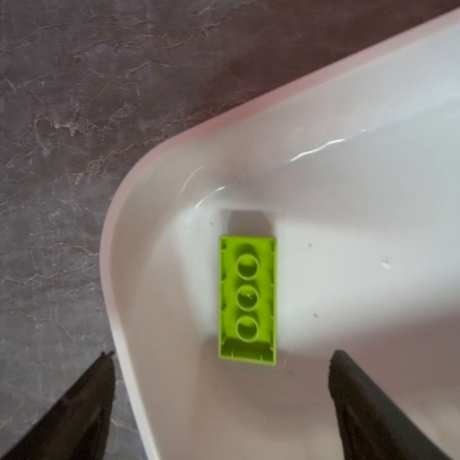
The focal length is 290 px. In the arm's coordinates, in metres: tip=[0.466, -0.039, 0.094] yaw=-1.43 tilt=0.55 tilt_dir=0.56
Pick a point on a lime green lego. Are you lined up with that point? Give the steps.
Lime green lego: at (248, 301)
Going straight down, the gripper lands at: (247, 310)
Offset right in the image ≈ 0.000 m
Offset up in the image ≈ 0.004 m
Image right, in the arm's axes = (cos(yaw), sin(yaw)) = (cos(-1.43), sin(-1.43)) = (0.140, -0.990)
Image up, in the arm's axes = (-sin(yaw), cos(yaw)) = (0.990, 0.140)
Move = offset right × image right + offset up × image up = 0.000 × (0.140, -0.990) + 0.004 × (0.990, 0.140) = (0.004, 0.001) m
Target = tip + move = (0.466, -0.039) + (0.004, 0.001) = (0.470, -0.038) m
Distance to move = √(0.004² + 0.001²) = 0.004 m
Lined up (within 0.02 m)? 0.004 < 0.02, so yes
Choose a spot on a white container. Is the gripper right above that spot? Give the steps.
White container: at (117, 225)
Going straight down, the gripper lands at: (247, 310)
Offset right in the image ≈ -0.047 m
Offset up in the image ≈ 0.044 m
Image right, in the arm's axes = (cos(yaw), sin(yaw)) = (cos(-1.43), sin(-1.43)) = (0.140, -0.990)
Image up, in the arm's axes = (-sin(yaw), cos(yaw)) = (0.990, 0.140)
Move = offset right × image right + offset up × image up = -0.047 × (0.140, -0.990) + 0.044 × (0.990, 0.140) = (0.037, 0.053) m
Target = tip + move = (0.466, -0.039) + (0.037, 0.053) = (0.503, 0.014) m
Distance to move = √(0.037² + 0.053²) = 0.065 m
Lined up (within 0.02 m)? 0.065 ≥ 0.02, so no
